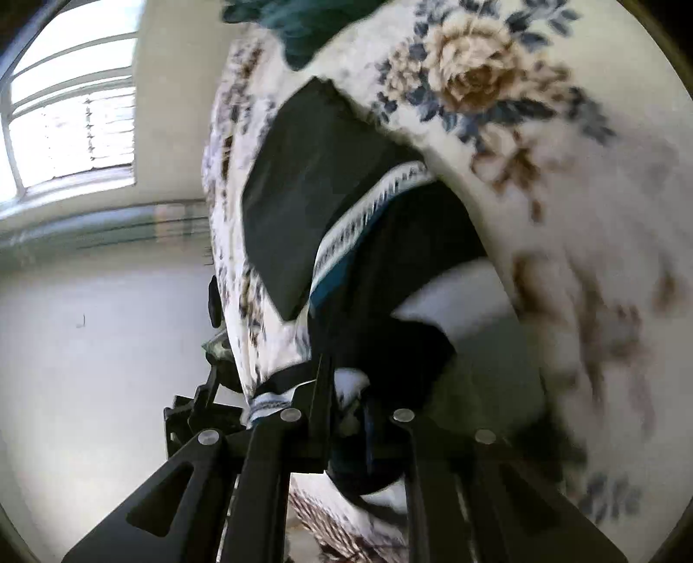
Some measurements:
nearer of the surface at (361, 234) and the surface at (353, 68) ... surface at (361, 234)
the surface at (425, 210) z distance from camera (cm) ... 16.2
the surface at (477, 127) vs the surface at (382, 416) depth delta (cm) ... 7.8
d(the surface at (361, 234), the surface at (214, 450)) (cm) ... 15.8
the surface at (406, 72) distance from lens (cm) ... 18.6
distance the surface at (382, 416) to the surface at (477, 127) (cm) ... 20.2
distance from camera to the surface at (214, 450) (cm) ... 5.7
